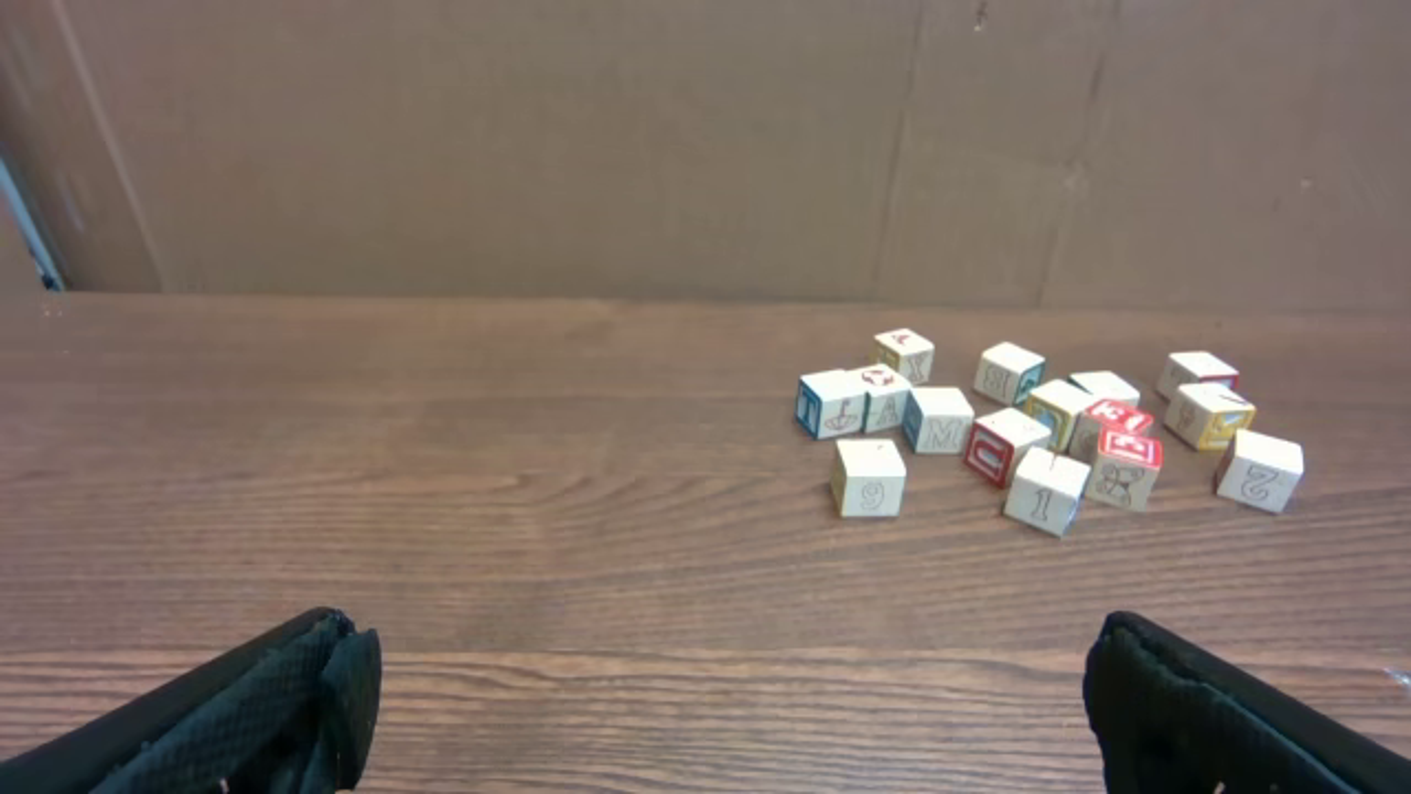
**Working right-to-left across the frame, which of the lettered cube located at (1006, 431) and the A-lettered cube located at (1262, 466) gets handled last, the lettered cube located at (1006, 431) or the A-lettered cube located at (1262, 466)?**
the lettered cube

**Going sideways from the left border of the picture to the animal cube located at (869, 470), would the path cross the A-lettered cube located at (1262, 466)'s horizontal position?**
no

